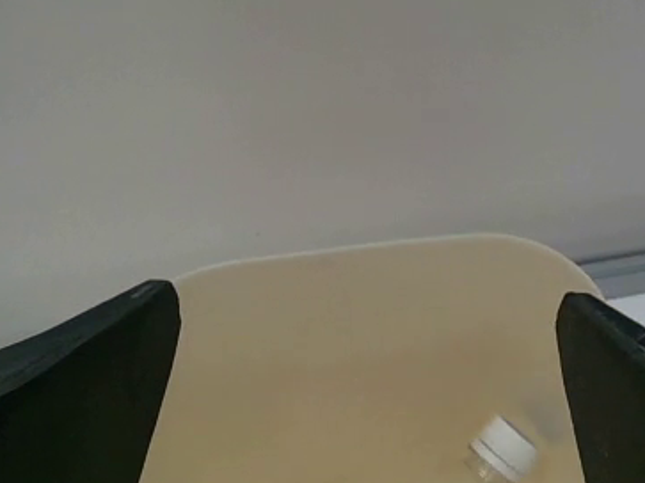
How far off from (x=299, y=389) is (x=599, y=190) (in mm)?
327

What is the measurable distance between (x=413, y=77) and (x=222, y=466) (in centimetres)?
26.1

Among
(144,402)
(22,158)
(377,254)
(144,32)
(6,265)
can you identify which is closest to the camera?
(144,402)

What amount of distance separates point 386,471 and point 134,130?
0.859 ft

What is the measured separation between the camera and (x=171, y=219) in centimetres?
51.9

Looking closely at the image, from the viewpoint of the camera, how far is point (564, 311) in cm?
14.4

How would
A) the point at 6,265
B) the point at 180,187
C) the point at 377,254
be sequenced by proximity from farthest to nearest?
the point at 6,265, the point at 180,187, the point at 377,254

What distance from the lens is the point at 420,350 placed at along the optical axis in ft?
1.116

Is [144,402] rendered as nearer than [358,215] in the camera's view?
Yes

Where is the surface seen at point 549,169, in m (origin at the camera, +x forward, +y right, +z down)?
(0.523, 0.175, -0.056)

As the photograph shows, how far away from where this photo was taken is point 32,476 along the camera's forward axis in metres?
0.097

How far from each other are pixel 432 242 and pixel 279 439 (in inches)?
5.51

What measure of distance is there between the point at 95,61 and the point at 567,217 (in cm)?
37.7

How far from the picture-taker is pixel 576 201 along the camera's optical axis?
55.2 centimetres

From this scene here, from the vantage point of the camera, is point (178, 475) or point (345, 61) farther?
point (345, 61)

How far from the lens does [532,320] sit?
29.6 centimetres

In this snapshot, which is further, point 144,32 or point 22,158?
point 22,158

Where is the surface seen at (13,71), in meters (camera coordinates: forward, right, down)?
(0.417, -0.177, -0.098)

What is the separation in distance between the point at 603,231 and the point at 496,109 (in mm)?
185

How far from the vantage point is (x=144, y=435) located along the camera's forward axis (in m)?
0.138

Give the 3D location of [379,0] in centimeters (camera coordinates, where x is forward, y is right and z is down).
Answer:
(40.5, 3.4, -14.1)

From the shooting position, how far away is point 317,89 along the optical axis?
1.468ft

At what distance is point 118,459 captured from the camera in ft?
0.410
